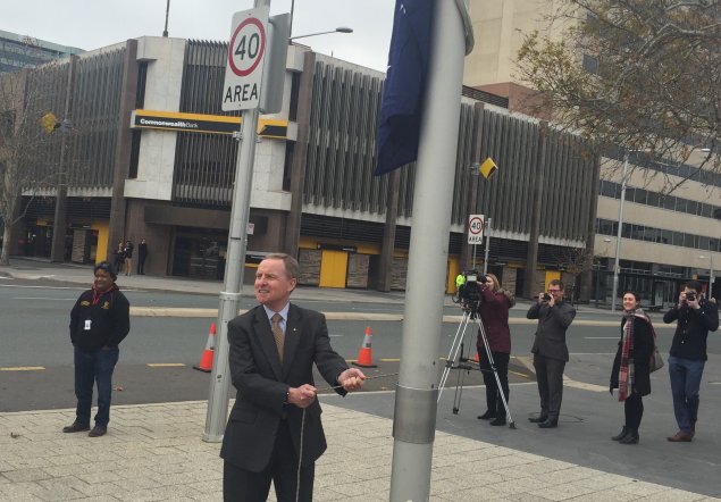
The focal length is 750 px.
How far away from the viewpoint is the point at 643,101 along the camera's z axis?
14078 mm

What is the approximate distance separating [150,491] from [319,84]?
35770mm

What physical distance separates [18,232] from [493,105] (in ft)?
109

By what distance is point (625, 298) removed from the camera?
8.90 metres

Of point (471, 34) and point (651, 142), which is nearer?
point (471, 34)

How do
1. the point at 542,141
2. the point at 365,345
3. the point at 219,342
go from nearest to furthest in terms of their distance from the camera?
1. the point at 219,342
2. the point at 365,345
3. the point at 542,141

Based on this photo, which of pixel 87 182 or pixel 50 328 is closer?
pixel 50 328

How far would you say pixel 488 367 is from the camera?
9609mm

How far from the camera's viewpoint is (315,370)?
12.8 meters

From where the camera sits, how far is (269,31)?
283 inches

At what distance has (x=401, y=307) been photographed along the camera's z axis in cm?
3250

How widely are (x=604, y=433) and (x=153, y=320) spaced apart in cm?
1098

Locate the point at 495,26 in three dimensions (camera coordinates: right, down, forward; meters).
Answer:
(11.36, -18.85, 63.22)

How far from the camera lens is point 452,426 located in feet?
29.0

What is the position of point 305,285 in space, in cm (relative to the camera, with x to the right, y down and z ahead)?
(-296, 188, 4081)

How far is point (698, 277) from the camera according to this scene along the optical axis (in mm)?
69625

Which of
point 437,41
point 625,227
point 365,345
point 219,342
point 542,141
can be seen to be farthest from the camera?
point 625,227

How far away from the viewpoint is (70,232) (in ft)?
151

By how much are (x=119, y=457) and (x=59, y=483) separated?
883 millimetres

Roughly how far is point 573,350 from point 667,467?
13.3 metres

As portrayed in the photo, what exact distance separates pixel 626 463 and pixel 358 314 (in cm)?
1615

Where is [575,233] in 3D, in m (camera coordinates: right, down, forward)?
(15.63, -1.28, 54.78)

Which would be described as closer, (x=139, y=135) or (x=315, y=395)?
(x=315, y=395)
